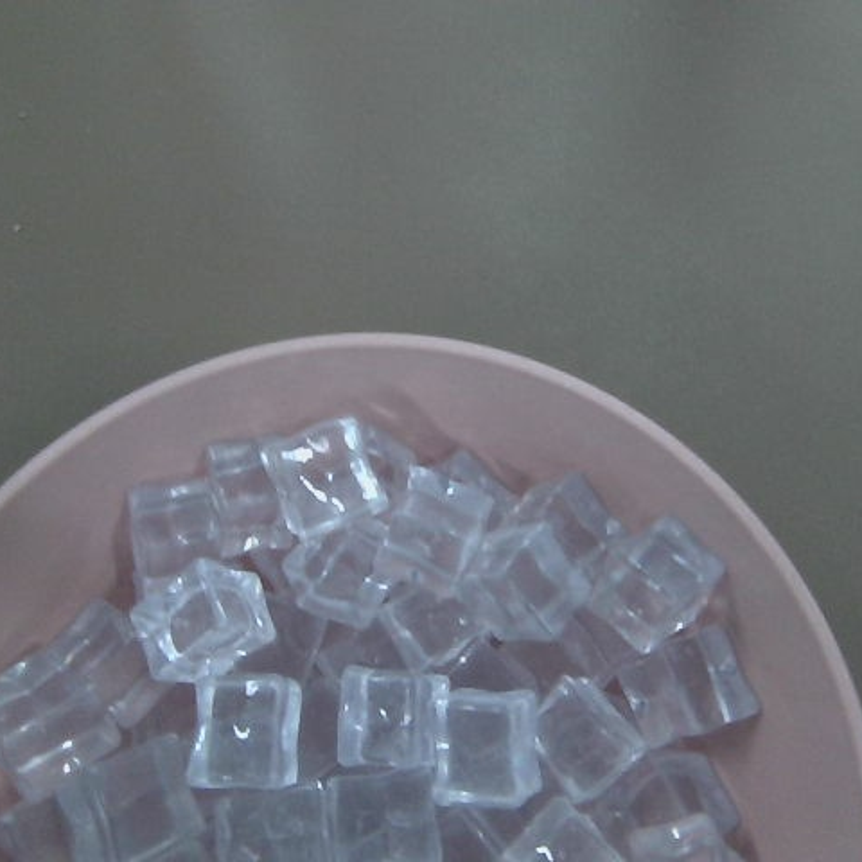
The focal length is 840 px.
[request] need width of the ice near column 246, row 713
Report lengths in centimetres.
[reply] About 2.3 cm
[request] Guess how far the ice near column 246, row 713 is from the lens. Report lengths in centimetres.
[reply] About 19.5 cm
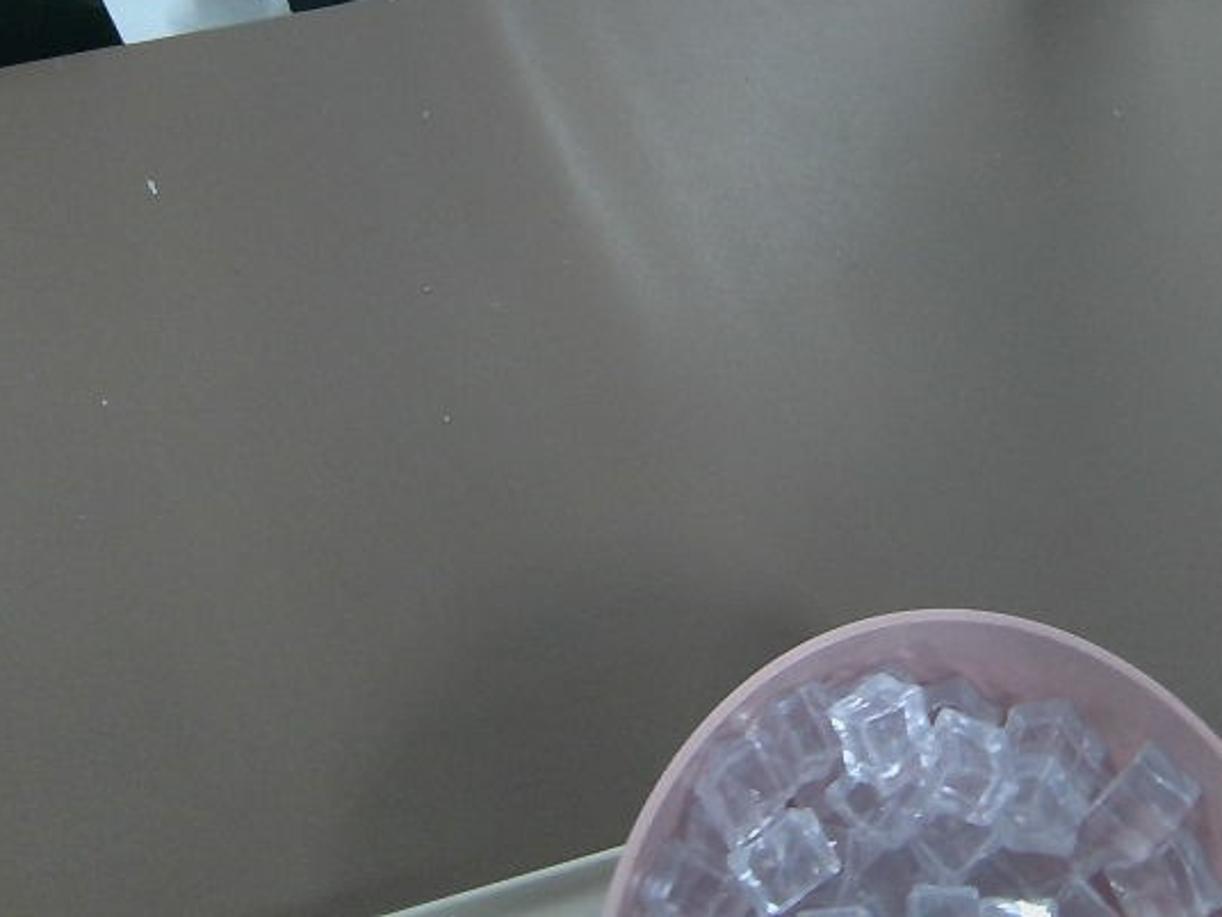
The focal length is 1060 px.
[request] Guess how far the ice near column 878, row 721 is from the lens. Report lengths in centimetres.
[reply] About 31.6 cm
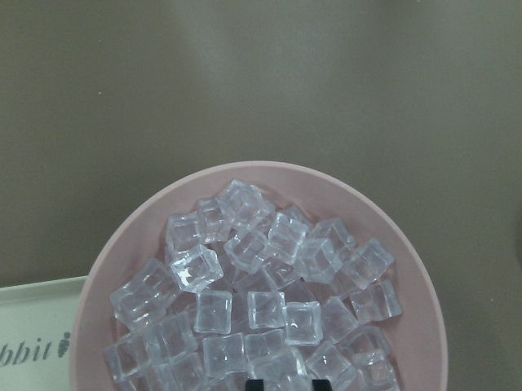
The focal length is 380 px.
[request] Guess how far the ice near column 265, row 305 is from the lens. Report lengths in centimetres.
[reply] About 23.9 cm
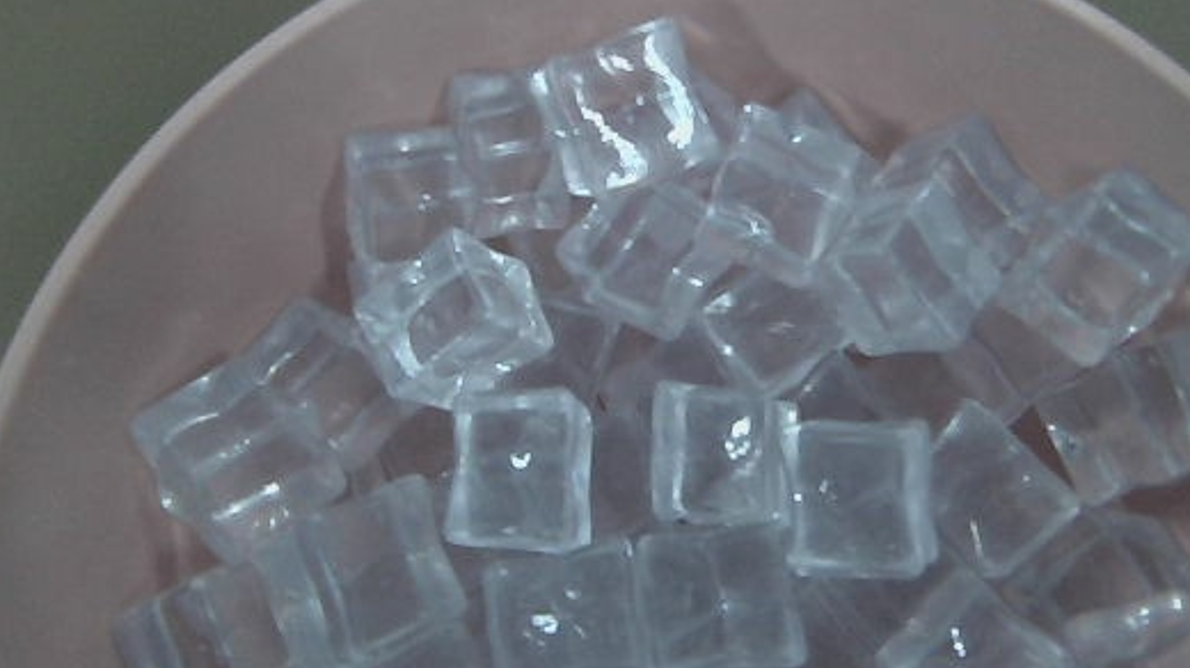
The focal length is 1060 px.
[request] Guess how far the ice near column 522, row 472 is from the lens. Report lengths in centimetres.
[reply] About 17.4 cm
